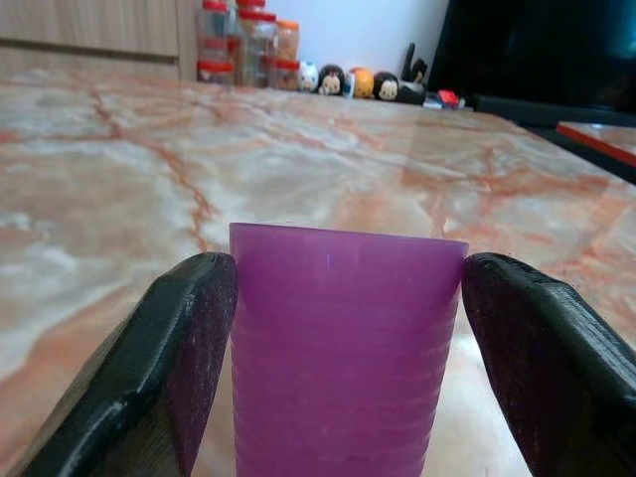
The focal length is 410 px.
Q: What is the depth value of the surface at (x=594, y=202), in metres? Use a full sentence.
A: The surface at (x=594, y=202) appears at a camera distance of 0.481 metres.
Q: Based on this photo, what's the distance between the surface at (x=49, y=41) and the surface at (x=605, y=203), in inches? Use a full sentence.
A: The straight-line distance between the surface at (x=49, y=41) and the surface at (x=605, y=203) is 44.8 inches.
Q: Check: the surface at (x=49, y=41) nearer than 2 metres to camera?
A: yes
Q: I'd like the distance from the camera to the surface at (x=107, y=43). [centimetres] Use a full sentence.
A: From the viewpoint of this photo, the surface at (x=107, y=43) is 94.2 centimetres away.
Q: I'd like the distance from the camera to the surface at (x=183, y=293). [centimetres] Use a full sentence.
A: The distance between the lens and the surface at (x=183, y=293) is 7.3 centimetres.
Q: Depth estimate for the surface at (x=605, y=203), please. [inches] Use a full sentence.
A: The camera is separated from the surface at (x=605, y=203) by 19.0 inches.
